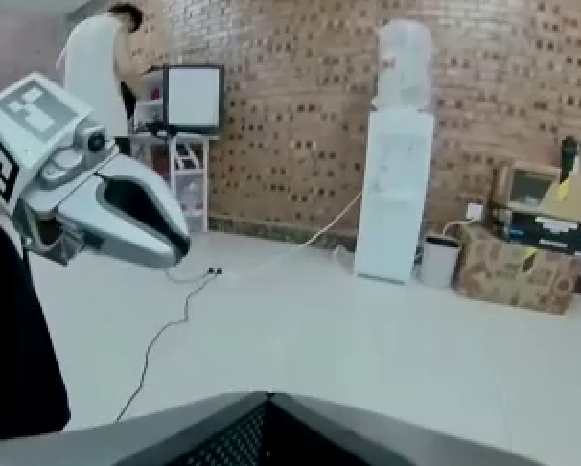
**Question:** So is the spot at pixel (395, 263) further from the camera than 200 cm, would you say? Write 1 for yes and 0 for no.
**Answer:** 0

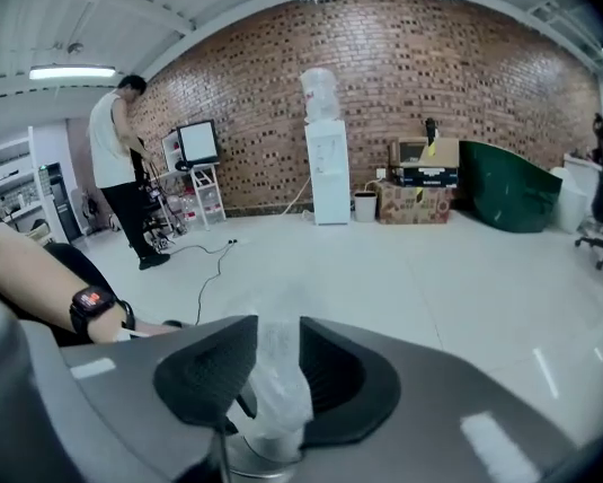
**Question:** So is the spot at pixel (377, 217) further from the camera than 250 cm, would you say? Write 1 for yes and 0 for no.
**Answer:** 0

